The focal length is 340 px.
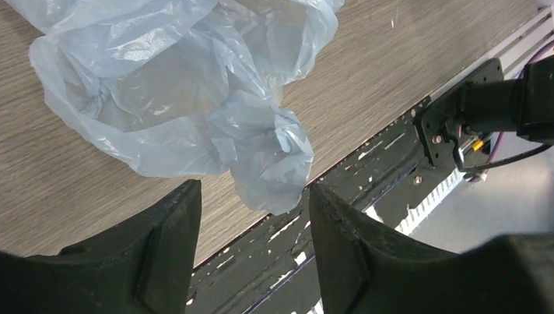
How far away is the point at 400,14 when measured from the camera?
1.247 ft

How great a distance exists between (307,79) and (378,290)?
0.266 metres

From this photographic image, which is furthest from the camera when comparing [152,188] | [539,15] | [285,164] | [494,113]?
[539,15]

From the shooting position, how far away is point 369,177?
0.365 meters

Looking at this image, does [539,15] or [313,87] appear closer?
[313,87]

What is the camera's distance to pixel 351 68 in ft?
1.128

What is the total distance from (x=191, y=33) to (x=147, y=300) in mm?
130

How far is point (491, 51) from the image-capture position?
1.617 feet

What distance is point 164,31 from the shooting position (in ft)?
0.507

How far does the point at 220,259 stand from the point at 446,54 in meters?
0.372

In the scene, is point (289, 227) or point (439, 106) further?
point (439, 106)

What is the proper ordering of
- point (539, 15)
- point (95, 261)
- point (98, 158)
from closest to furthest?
point (95, 261) < point (98, 158) < point (539, 15)

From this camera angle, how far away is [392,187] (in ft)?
1.258

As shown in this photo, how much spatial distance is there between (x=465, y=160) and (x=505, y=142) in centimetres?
11.4

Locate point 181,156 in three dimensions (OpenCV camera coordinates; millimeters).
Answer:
(-46, 0, 161)

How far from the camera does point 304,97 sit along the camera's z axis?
1.026ft

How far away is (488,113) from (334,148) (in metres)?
0.211

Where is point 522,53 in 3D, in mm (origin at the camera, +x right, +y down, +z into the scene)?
(389, -164, 544)

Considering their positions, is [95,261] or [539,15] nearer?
[95,261]

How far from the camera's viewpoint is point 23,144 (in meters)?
0.197

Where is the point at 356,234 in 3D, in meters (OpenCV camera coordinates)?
(0.020, 0.020, 0.088)

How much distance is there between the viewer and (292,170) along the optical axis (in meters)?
0.138
